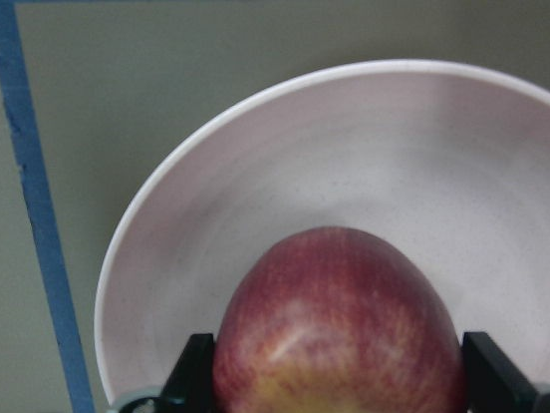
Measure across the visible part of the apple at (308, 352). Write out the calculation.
Actual span: about 6.3 cm
Endpoints: (215, 352), (459, 352)
Apparent span = 459 - 215 = 244 px
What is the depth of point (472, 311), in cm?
17.5
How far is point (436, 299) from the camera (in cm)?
13.1
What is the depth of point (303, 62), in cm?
14.8
